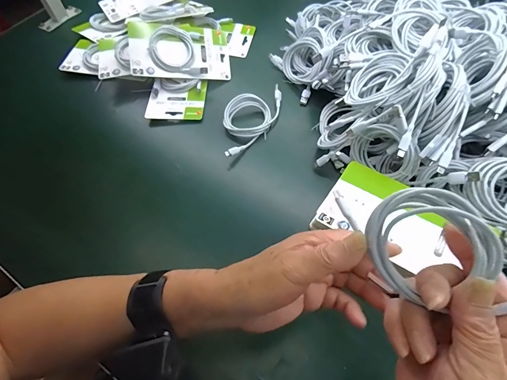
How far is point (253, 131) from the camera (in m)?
0.51
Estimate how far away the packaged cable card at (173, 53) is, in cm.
57.3
